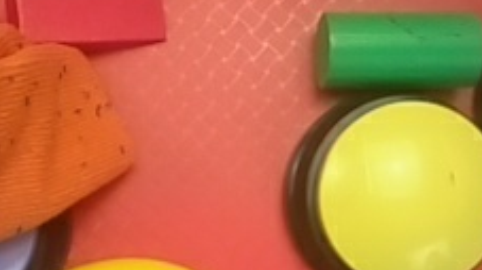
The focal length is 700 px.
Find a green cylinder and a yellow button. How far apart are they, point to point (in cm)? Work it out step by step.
Green cylinder: pixel (406, 49), depth ≈ 26.1 cm
Yellow button: pixel (410, 190), depth ≈ 25.1 cm
Gap in the image plane ≈ 5.3 cm
Depth gap = 26.1 − 25.1 = 1.0 cm
Total distance = √(gap in the image plane² + depth gap²) = √(5.3² + 1.0²) = 5.4 cm
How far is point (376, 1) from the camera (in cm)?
29.0
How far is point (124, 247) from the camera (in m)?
0.28
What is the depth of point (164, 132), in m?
0.29
